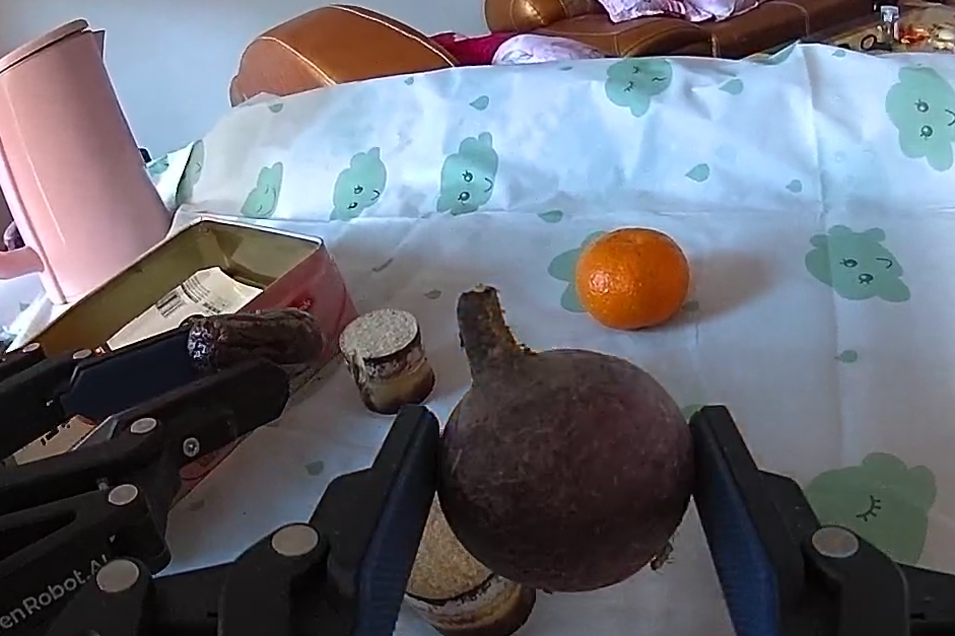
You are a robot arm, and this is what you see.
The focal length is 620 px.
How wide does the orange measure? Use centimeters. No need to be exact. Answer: Around 5cm across.
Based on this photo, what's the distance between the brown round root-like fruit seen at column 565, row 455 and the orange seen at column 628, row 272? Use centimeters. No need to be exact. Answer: It comes to 15cm.
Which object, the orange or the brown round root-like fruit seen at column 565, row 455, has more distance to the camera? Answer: The orange is deeper.
